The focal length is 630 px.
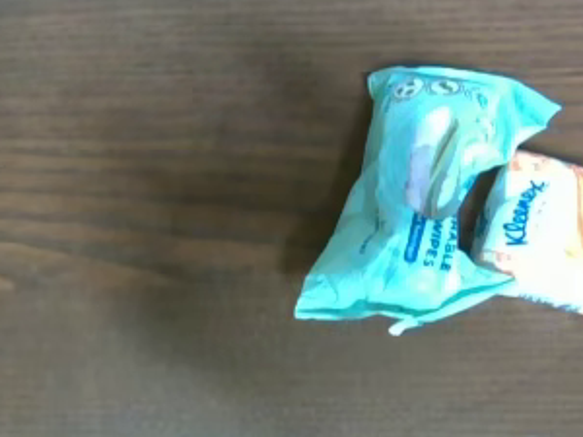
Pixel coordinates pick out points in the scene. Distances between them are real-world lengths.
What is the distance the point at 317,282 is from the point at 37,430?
0.132 m

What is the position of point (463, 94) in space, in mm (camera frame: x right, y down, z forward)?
(65, -48, 261)

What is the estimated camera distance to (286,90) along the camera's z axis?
299 mm

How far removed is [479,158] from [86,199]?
6.52 inches

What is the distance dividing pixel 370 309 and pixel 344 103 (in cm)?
10.5

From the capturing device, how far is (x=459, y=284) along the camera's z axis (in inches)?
9.42

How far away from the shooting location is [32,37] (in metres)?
0.302

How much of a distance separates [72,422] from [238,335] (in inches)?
3.08

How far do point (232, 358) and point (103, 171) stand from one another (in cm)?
10.3

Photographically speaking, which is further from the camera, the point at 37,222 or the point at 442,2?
the point at 442,2

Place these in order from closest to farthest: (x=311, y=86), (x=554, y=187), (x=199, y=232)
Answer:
(x=554, y=187) < (x=199, y=232) < (x=311, y=86)

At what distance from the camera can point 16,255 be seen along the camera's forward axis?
0.269 meters

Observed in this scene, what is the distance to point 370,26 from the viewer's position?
1.021ft

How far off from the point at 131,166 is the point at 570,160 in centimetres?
19.4

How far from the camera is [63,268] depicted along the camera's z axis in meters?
0.268

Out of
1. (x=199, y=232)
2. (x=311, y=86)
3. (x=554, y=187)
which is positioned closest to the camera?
(x=554, y=187)

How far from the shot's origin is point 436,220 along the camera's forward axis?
0.240 meters

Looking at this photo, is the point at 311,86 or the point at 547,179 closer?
the point at 547,179

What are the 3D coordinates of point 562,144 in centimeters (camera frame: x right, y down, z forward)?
(11.7, -3.2, 29.8)

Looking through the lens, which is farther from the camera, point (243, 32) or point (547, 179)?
point (243, 32)

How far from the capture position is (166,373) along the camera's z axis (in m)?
0.258

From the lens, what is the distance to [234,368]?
0.260 metres

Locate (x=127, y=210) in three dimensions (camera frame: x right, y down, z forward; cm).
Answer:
(-7.4, -0.4, 27.8)
